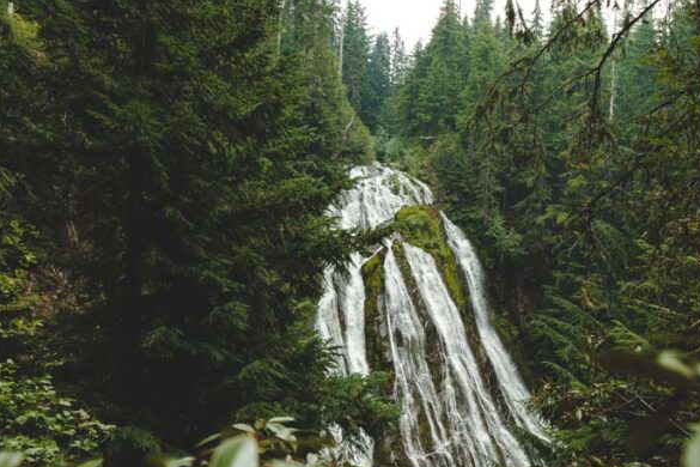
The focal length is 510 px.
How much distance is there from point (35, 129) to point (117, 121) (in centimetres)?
113

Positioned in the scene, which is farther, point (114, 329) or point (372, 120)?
point (372, 120)

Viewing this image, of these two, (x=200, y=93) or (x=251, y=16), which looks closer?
(x=200, y=93)

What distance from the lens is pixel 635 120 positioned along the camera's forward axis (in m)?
3.32

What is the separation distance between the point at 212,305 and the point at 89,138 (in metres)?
2.21

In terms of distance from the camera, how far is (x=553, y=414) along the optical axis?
313cm

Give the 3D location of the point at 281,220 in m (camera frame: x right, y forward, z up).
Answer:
(-0.80, 6.62, 0.15)

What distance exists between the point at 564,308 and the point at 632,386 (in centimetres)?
1598

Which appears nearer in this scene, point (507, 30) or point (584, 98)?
point (584, 98)

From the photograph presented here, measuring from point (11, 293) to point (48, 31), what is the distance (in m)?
3.13

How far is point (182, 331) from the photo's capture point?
6.07 meters

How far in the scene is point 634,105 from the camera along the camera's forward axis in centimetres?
2387

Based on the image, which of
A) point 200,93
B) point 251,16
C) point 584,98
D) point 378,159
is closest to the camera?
point 584,98

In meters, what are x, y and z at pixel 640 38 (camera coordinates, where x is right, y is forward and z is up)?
(19.68, 32.21, 13.08)

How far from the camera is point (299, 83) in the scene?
792 cm

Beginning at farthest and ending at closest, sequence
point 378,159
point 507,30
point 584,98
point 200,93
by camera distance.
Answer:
point 378,159 → point 200,93 → point 507,30 → point 584,98

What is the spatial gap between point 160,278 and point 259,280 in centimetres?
107

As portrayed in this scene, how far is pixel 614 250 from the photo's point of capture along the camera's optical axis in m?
15.4

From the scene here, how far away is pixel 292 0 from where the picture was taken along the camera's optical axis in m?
31.3

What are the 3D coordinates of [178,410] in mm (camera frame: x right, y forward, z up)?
(-1934, 6166, -2073)

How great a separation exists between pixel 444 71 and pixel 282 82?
92.2 feet

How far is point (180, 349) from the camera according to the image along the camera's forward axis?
599 cm

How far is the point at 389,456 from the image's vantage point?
11.9 metres
